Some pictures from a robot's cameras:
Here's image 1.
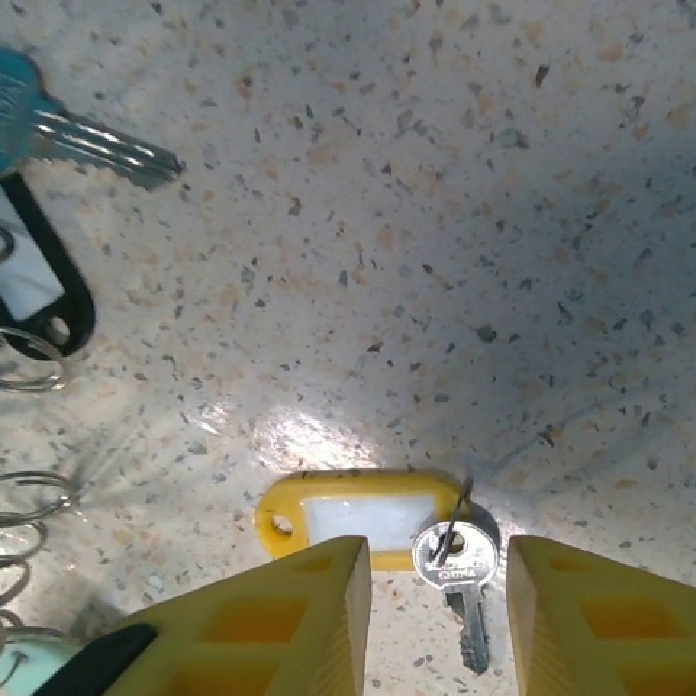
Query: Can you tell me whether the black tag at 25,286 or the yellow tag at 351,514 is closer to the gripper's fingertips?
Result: The yellow tag.
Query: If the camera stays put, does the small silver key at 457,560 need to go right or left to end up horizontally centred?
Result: Left.
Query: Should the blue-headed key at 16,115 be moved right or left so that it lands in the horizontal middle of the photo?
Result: Right.
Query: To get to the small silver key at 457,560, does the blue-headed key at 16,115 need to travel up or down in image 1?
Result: Down.
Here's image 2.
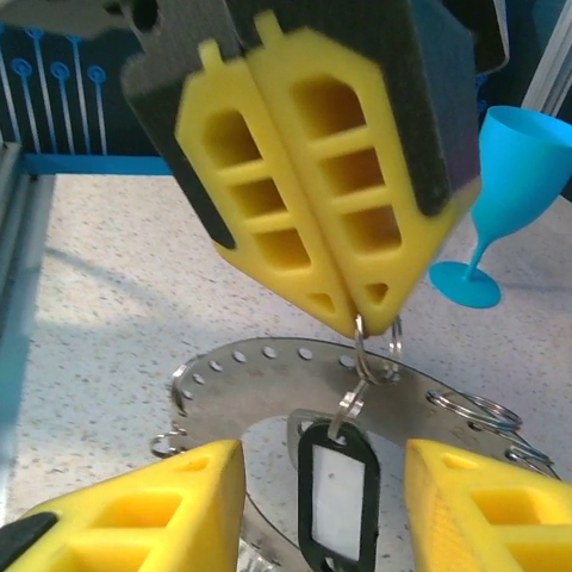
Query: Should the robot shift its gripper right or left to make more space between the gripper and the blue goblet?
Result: Left.
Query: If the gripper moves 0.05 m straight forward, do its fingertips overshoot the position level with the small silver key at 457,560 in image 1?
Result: Yes.
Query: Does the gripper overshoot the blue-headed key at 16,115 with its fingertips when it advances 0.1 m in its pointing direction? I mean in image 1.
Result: Yes.
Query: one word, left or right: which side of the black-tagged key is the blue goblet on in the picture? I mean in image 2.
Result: Right.
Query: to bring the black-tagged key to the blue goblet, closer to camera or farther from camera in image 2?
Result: Farther.
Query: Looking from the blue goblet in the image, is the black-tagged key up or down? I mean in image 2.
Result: Down.
